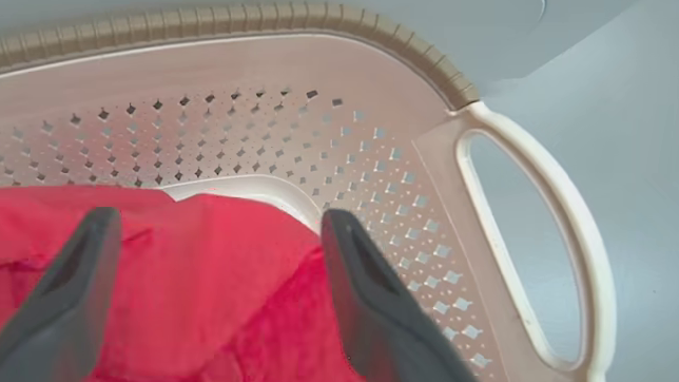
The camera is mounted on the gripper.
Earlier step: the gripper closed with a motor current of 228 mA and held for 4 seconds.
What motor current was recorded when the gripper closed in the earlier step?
228 mA
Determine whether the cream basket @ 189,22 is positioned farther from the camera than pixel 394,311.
yes
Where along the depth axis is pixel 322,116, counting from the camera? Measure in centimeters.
24.4 cm.
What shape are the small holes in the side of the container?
The small holes are mostly diamond-shaped.
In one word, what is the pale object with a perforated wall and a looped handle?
Basket
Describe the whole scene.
A gripper with two dark fingers is positioned over a cream plastic laundry basket with a tan rim and a looped handle. Soft pinkish-red fabric lies inside the basket. The surface around it is a plain pale grey-blue.
